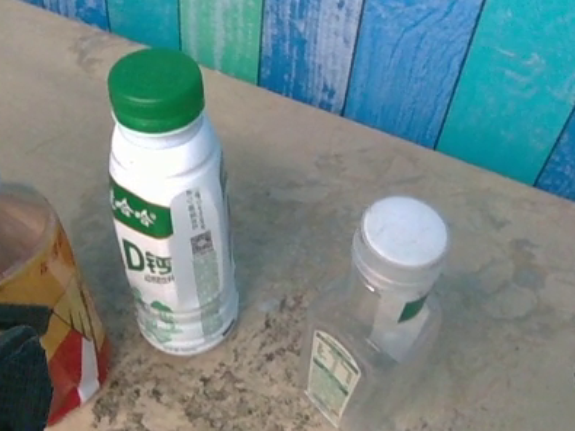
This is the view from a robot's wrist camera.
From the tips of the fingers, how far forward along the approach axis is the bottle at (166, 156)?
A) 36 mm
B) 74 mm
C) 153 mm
C)
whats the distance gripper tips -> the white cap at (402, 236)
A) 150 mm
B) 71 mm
A)
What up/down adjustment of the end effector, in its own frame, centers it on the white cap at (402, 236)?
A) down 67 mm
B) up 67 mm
A)
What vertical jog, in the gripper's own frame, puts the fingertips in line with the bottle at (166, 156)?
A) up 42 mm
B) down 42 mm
B)
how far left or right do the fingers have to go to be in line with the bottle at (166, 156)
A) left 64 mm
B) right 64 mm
A)
